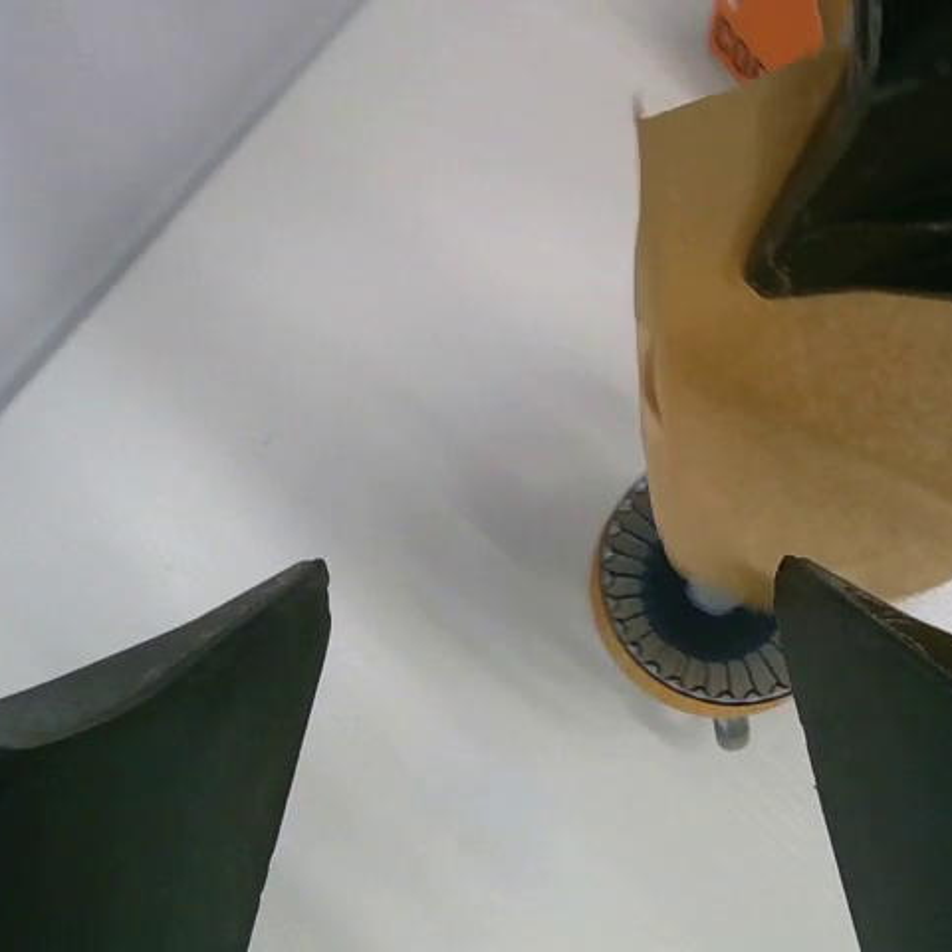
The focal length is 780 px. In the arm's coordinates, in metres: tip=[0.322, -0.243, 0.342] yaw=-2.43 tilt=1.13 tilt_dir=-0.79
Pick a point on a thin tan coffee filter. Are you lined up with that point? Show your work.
Thin tan coffee filter: pixel (863, 435)
Spot straight below the gripper: (635, 641)
Offset right in the picture ≈ 0.073 m
Offset up in the picture ≈ 0.040 m
Picture right, in the arm's axes = (cos(yaw), sin(yaw)) = (cos(-2.43), sin(-2.43)) = (-0.757, -0.653)
Picture up, in the arm's axes = (-sin(yaw), cos(yaw)) = (0.653, -0.757)
Move = offset right * picture right + offset up * picture up = 0.073 * (-0.757, -0.653) + 0.040 * (0.653, -0.757) = (-0.029, -0.078) m
New position = tip + move = (0.322, -0.243) + (-0.029, -0.078) = (0.293, -0.321) m
Length of the move = sqrt((-0.029)^2 + (-0.078)^2) = 0.083 m
Lined up (within 0.02 m)? 0.083 >= 0.02, so no
